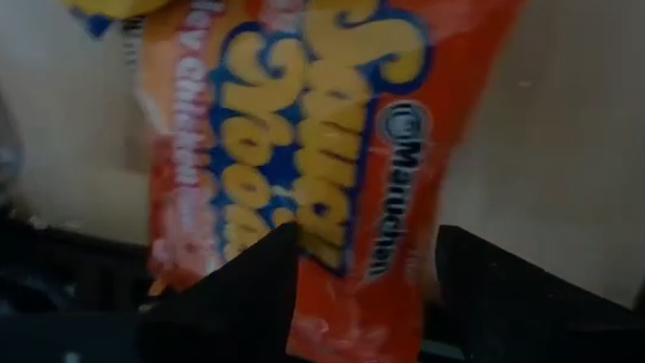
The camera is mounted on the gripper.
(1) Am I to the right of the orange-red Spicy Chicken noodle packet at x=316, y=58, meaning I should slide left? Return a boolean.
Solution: true
